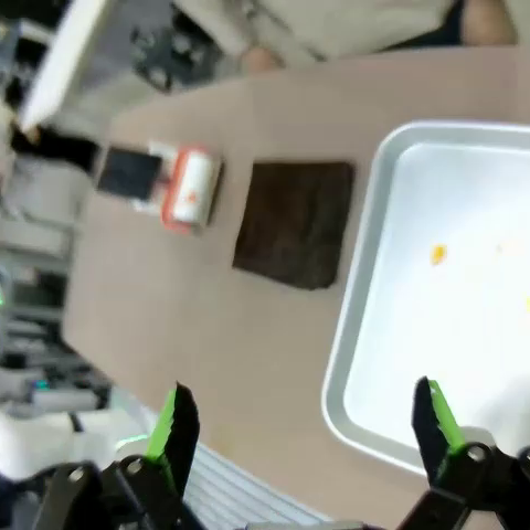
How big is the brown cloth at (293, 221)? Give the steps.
True size ≈ 15.9 cm
Edges: (282, 281), (305, 162)
Size in pixels = √((305 − 282)² + (281 − 162)²) = 121 px
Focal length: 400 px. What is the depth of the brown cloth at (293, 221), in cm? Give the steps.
Depth = focal length × true size / size in pixels = 400 × 15.9 / 121 = 52.6 cm
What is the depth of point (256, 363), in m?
0.525
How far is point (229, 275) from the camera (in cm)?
57.8
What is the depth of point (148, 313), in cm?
68.3
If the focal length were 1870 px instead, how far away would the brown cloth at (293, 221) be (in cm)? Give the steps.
Depth = focal length × true size / size in pixels = 1870 × 15.9 / 121 = 245.7 cm
